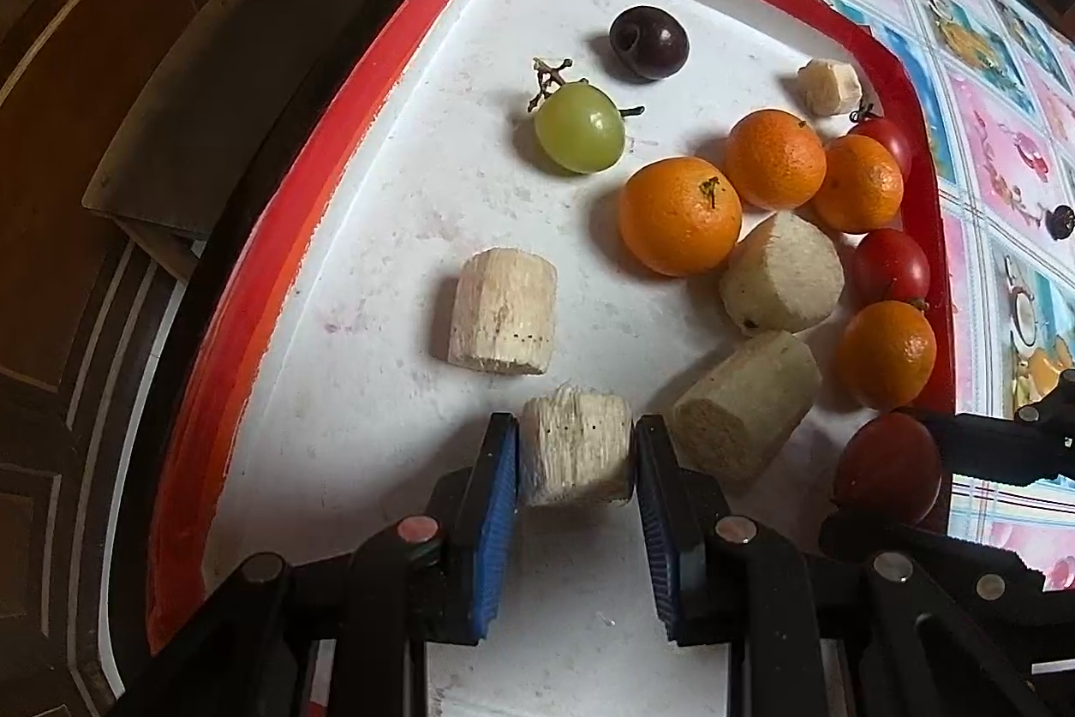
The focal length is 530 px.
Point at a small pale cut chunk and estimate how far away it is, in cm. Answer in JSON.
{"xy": [504, 298], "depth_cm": 11.6}
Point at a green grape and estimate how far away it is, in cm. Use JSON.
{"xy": [580, 128], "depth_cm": 14.3}
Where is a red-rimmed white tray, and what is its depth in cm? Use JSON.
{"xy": [323, 415], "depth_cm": 11.9}
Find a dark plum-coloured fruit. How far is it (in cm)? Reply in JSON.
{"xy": [651, 47], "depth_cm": 16.4}
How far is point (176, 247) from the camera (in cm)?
48.4
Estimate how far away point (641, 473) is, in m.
0.10
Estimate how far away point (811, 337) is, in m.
0.16
